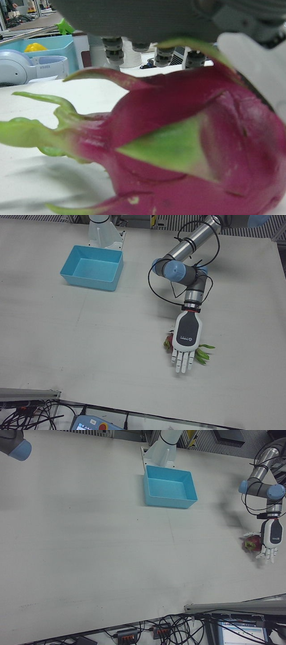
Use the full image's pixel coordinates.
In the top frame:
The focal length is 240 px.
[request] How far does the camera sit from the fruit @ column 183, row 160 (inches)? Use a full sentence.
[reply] The fruit @ column 183, row 160 has a depth from the camera of 4.0 in.
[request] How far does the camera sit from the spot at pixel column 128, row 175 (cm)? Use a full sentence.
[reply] Relative to the camera, the spot at pixel column 128, row 175 sits at a depth of 11.6 cm.
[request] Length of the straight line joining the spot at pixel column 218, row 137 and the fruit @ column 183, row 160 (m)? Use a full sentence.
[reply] The Euclidean distance from the spot at pixel column 218, row 137 to the fruit @ column 183, row 160 measures 0.020 m.
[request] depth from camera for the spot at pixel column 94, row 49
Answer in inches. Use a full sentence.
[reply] From the viewpoint of this photo, the spot at pixel column 94, row 49 is 25.9 in away.
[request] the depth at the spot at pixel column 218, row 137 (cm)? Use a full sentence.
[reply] The distance from the camera to the spot at pixel column 218, row 137 is 10.8 cm.
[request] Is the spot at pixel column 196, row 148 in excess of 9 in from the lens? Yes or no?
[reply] no
